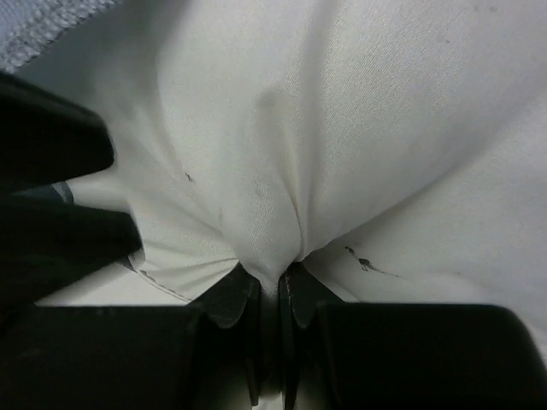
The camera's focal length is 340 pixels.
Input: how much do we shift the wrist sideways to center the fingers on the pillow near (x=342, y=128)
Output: right: 2.5 cm
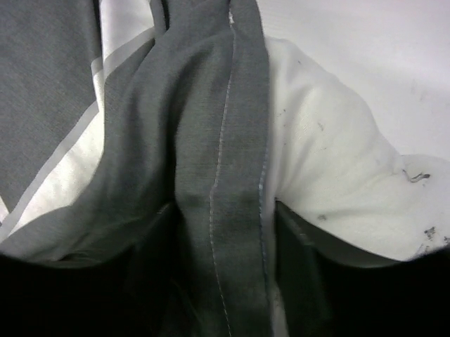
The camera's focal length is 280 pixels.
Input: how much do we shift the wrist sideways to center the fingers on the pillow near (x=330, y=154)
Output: right: 6.2 cm
